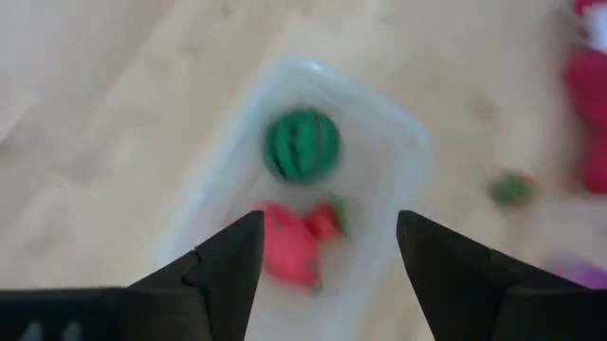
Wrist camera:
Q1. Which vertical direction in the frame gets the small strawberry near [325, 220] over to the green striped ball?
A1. up

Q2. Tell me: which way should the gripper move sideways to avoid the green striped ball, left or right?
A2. right

